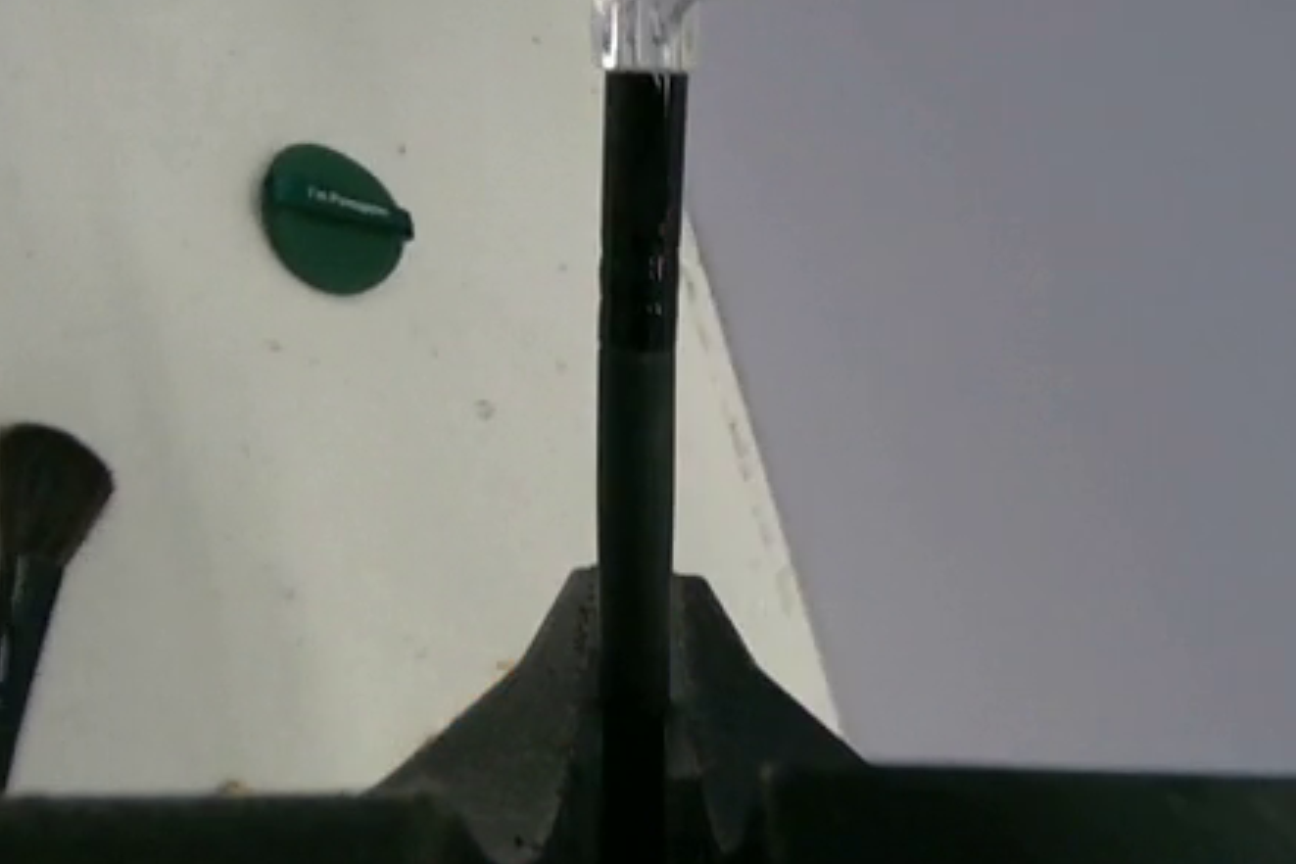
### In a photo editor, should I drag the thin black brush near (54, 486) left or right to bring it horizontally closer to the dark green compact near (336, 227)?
right

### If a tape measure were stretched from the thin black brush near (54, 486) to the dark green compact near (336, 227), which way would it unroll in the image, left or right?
right

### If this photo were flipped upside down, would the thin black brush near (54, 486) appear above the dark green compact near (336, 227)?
yes

